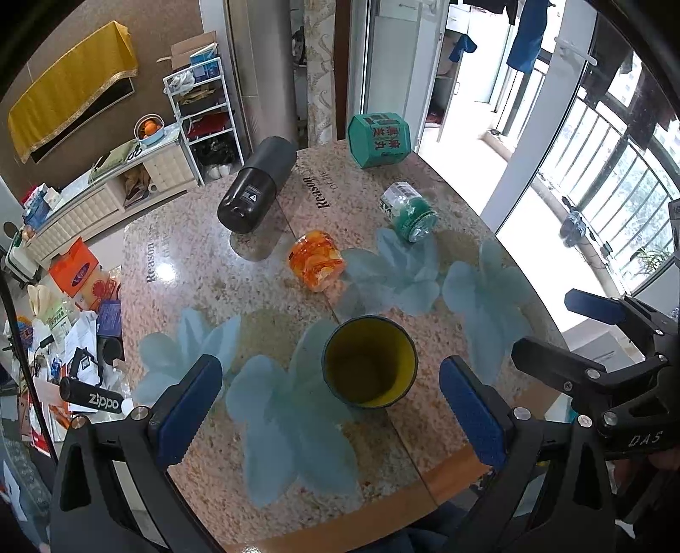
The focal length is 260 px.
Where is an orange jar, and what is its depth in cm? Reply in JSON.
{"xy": [316, 260], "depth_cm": 30.2}
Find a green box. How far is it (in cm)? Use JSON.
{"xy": [380, 140], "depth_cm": 40.3}
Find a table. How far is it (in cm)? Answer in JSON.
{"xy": [204, 272], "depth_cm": 36.0}
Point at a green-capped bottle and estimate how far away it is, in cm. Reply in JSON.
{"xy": [409, 210], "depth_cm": 34.4}
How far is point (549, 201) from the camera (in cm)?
154.9
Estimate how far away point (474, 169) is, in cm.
170.2
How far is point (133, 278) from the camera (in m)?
0.35
